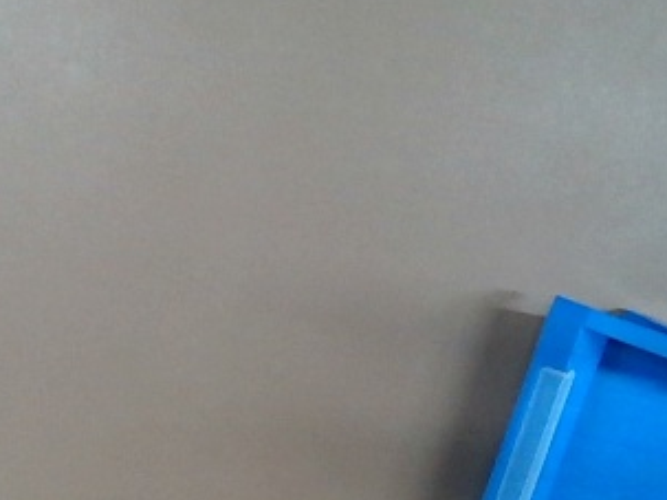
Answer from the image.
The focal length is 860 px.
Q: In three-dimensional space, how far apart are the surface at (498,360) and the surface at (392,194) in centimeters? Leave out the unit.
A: 14.9
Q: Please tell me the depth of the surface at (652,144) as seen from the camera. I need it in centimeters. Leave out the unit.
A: 66.1
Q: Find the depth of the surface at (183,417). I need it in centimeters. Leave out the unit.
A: 63.4
